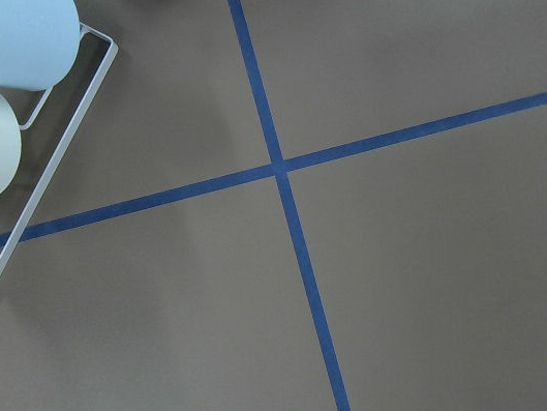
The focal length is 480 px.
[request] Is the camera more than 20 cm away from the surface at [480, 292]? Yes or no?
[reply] Yes
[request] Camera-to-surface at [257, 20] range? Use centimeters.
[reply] The surface at [257, 20] sits about 38.8 cm away.
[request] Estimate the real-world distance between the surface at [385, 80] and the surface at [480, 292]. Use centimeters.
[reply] I'd say 18.9 cm.
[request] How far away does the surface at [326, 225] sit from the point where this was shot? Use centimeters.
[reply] About 38.6 cm from the camera.
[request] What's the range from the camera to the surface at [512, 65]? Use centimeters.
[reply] Its depth is about 39.3 cm.
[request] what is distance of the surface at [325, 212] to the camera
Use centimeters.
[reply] About 38.6 cm from the camera.
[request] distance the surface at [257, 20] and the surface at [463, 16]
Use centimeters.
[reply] Somewhere around 17.1 cm.
